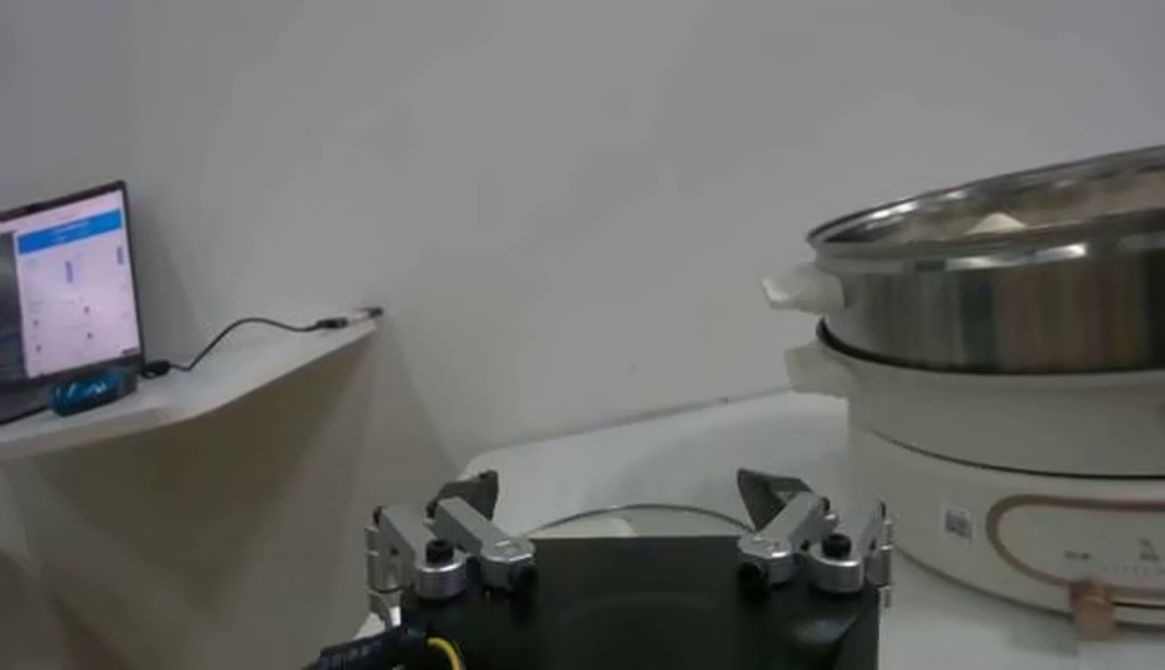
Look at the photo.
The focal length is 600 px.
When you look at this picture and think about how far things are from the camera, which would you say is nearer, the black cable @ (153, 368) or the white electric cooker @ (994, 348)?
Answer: The white electric cooker.
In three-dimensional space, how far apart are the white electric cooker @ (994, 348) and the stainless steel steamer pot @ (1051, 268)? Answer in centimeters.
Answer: 4.6 centimeters.
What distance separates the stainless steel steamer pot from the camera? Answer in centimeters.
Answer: 26.8 centimeters.
